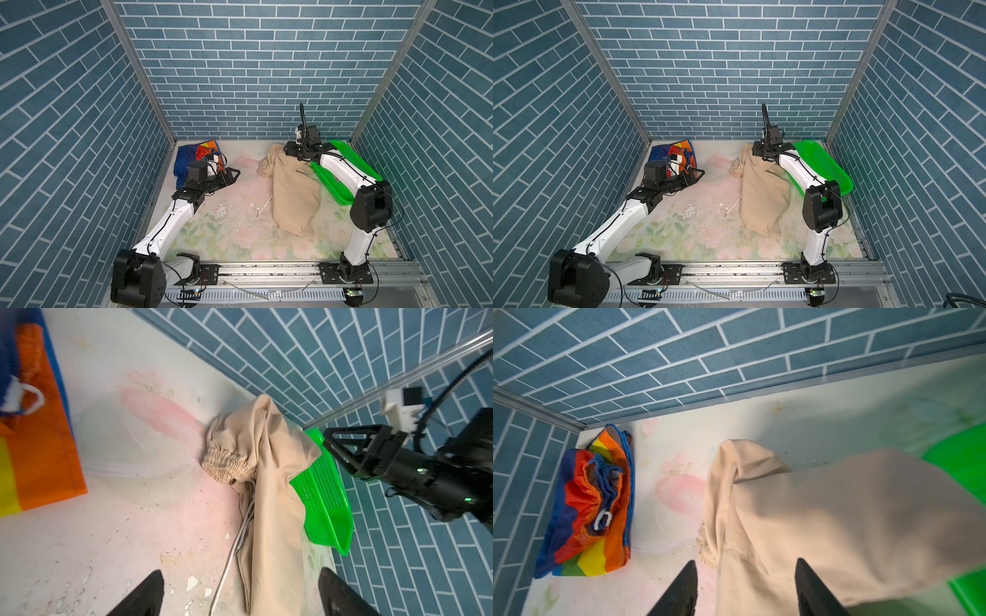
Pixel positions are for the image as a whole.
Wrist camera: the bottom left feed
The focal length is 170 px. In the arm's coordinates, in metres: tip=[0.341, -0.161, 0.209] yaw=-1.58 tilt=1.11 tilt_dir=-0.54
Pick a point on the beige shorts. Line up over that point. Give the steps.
Beige shorts: at (277, 511)
Where the gripper would land: (127, 565)
Offset right in the picture: about 0.237 m
Offset up in the picture: about 0.088 m
Picture right, in the arm's axes = (cos(yaw), sin(yaw)) = (cos(-1.58), sin(-1.58)) = (-0.009, -1.000)
Picture up, in the arm's axes = (-sin(yaw), cos(yaw)) = (1.000, -0.009)
Move = offset right * picture right + offset up * picture up = 0.237 * (-0.009, -1.000) + 0.088 * (1.000, -0.009) = (0.086, -0.238) m
Target = tip + move = (0.341, -0.161) + (0.086, -0.238) = (0.427, -0.399) m
Distance to move = sqrt(0.086^2 + (-0.238)^2) = 0.253 m
Lined up before the move (within 0.02 m)? 0.253 >= 0.02, so no
